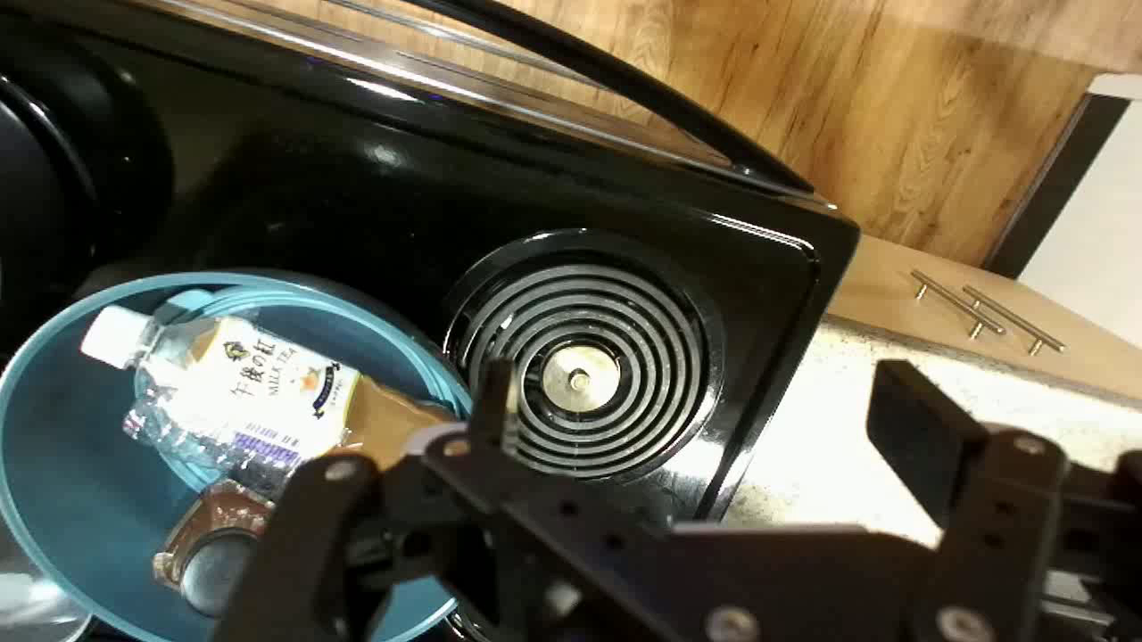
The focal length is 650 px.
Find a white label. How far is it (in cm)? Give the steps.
Location: (271, 390)
Edge pixels: (243, 451), (292, 343)
Span in the image = sqrt((292 - 243)^2 + (451 - 343)^2) = 119 px
Actual span: about 7.0 cm
Depth = focal length * actual span / span in the image = 650 * 7.0 / 119 = 38.2 cm
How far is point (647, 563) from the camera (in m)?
0.08
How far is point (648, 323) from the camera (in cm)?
49.6
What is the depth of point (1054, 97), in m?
1.36
